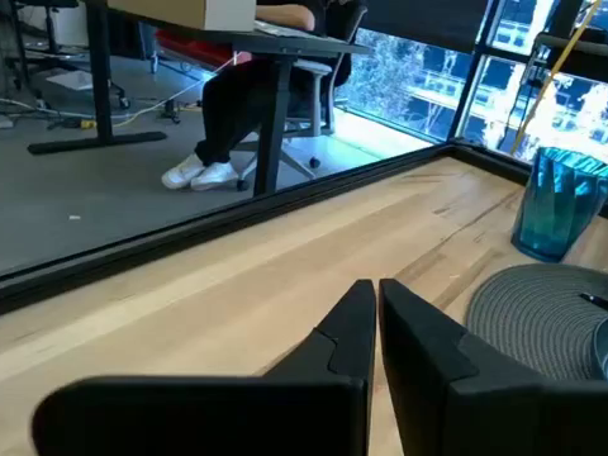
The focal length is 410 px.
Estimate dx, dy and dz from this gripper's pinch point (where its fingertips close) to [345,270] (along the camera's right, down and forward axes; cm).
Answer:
(2.1, 1.9, 27.0)

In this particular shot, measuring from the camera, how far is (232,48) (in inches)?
43.18

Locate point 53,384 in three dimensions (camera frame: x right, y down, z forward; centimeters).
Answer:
(-14.3, 9.0, 24.2)

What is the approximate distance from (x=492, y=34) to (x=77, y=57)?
3352 millimetres

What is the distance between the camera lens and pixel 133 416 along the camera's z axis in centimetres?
3.4

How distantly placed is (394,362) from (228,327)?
241 millimetres

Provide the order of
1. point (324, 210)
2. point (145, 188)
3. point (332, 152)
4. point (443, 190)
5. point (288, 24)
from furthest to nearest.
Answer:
point (332, 152)
point (145, 188)
point (288, 24)
point (443, 190)
point (324, 210)

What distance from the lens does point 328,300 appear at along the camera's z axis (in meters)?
0.339

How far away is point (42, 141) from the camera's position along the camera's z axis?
237.7 centimetres

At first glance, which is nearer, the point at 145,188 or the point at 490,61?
the point at 145,188

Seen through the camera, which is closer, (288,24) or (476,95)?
(288,24)

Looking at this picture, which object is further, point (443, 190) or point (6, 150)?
point (6, 150)

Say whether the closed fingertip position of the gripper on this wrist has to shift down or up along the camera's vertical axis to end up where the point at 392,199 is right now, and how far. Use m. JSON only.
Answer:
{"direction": "up", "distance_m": 0.058}

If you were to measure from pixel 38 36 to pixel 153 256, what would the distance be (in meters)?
4.099

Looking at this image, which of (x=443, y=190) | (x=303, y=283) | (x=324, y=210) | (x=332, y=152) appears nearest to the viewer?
(x=303, y=283)

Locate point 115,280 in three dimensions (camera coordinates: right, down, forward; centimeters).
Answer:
(-14.4, 4.1, 32.4)

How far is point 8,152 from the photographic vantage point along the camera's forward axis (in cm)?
218.3

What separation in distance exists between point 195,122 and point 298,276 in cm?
294.3

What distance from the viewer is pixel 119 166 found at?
2.239m

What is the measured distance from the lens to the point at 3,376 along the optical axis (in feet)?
0.793

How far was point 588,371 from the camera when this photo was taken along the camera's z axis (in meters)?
0.304

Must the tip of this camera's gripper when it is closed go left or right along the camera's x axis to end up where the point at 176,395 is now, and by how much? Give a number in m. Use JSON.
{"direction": "left", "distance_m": 0.028}

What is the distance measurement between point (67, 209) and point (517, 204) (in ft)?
5.852

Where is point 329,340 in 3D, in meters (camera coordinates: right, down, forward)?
(0.005, 0.019, 0.070)

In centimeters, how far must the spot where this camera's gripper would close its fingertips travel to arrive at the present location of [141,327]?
22.7

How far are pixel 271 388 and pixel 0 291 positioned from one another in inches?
12.59

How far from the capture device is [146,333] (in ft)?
0.933
